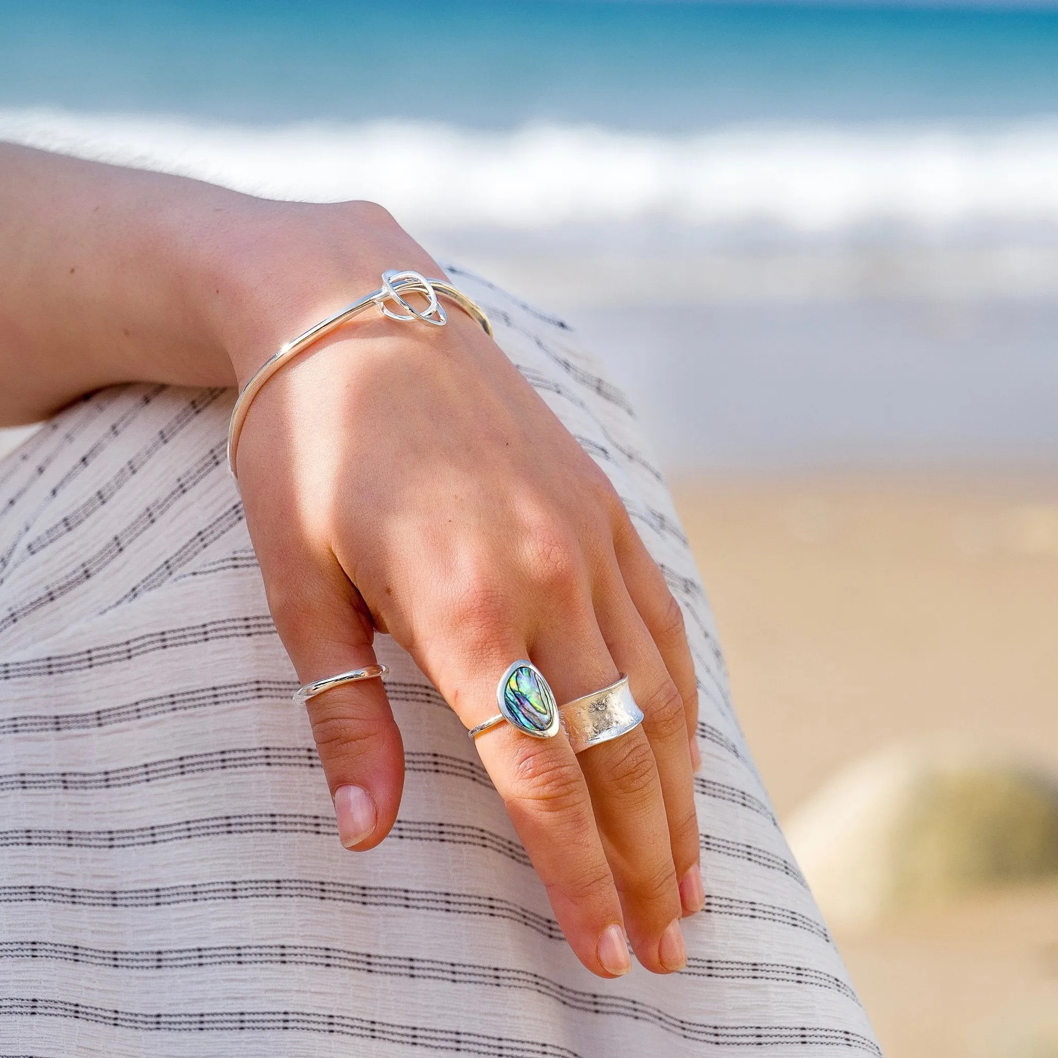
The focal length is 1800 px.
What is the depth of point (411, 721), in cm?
41.5
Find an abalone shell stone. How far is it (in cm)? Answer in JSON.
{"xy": [529, 701], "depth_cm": 37.9}
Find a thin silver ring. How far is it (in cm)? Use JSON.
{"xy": [338, 681], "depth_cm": 38.5}
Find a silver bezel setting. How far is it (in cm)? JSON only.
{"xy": [543, 688], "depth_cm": 38.3}
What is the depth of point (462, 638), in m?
0.38
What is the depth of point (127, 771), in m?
0.41
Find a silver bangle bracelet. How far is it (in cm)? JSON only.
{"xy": [340, 317], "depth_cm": 41.5}
